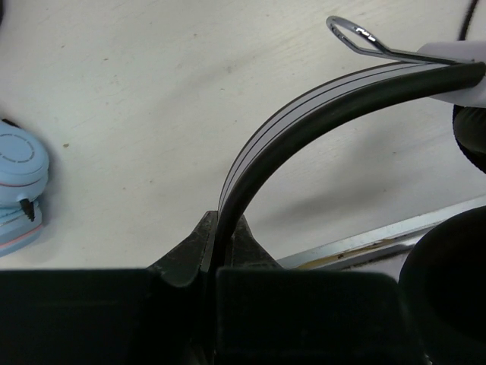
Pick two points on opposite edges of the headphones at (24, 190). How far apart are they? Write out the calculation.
Physical size: about 12.1 cm
Edges: (24, 130), (24, 245)
Apparent size = 245 - 130 = 115 px
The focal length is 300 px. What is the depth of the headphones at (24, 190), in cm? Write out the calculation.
Depth = focal length * physical size / apparent size = 300 * 12.1 / 115 = 31.6 cm
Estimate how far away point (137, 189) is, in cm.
33.2
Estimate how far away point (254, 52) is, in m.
0.28
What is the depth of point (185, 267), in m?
0.08
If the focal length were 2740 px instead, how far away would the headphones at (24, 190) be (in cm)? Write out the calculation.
Depth = focal length * physical size / apparent size = 2740 * 12.1 / 115 = 288.3 cm
